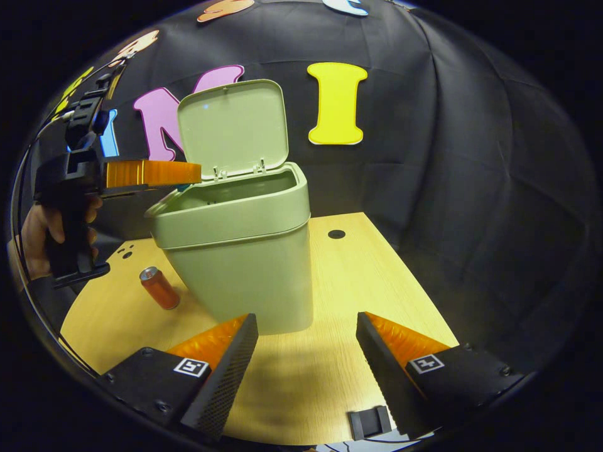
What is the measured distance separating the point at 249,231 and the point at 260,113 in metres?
0.250

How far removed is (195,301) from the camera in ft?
1.351

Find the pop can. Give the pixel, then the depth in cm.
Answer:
[159, 288], 34.7 cm

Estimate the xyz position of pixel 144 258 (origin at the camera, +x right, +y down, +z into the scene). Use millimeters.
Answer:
(-605, 134, 592)

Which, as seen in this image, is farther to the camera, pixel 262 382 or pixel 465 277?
pixel 465 277

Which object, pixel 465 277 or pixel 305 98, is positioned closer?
pixel 305 98

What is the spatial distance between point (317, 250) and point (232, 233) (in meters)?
0.380

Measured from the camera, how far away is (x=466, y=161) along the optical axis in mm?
421

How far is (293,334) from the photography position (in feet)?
1.042

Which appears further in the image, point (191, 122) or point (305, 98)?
point (305, 98)

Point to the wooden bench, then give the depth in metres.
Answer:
(341,283), 0.432 metres

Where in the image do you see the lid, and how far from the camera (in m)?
[232,129], 0.304 m

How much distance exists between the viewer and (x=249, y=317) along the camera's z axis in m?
0.131

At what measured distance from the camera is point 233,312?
0.894ft

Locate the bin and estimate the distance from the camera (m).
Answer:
[243,251], 0.212 m

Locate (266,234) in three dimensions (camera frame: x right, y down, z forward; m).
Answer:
(-0.036, 0.010, 0.203)

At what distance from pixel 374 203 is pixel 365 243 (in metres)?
0.214

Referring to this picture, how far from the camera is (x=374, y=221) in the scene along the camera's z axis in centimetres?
74.7

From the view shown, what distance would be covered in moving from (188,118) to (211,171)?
0.129 metres

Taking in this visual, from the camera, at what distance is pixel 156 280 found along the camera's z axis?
13.44 inches

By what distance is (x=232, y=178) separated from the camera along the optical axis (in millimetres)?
343
